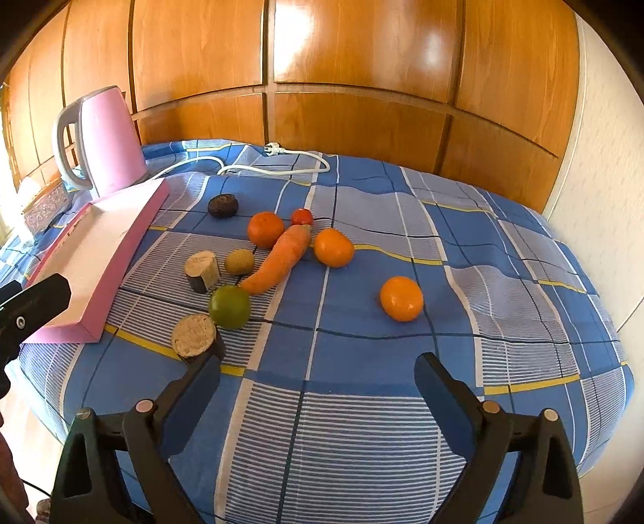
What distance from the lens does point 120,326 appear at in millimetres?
172

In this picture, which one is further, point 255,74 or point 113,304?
point 255,74

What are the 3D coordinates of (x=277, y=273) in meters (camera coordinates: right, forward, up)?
(-0.034, 0.216, 0.008)

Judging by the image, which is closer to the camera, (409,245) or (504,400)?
(504,400)

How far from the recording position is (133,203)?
331mm

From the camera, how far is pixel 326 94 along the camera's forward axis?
1.320ft

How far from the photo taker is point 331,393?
15.1 cm

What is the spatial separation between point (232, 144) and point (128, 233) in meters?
0.358

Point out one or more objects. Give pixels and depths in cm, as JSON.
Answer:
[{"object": "long orange carrot", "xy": [281, 258], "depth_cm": 22.2}, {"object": "dark round fruit", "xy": [223, 204], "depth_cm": 29.5}, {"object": "small red tomato", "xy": [302, 216], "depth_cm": 27.8}, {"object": "glossy brown wood-panelled wall", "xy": [362, 81], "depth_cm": 37.0}, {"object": "small yellowish-brown fruit", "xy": [239, 261], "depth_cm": 22.0}]

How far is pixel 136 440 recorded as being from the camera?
45 millimetres

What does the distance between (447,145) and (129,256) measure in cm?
61.6

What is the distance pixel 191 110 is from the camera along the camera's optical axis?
0.427m

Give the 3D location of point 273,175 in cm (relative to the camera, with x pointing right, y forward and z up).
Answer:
(-6.8, 36.0, 16.7)

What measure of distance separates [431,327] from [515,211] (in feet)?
1.482

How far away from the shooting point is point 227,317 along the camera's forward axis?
17.2 cm

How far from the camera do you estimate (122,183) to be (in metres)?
0.348

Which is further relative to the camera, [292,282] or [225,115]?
[225,115]

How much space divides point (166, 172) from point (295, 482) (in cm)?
56.2
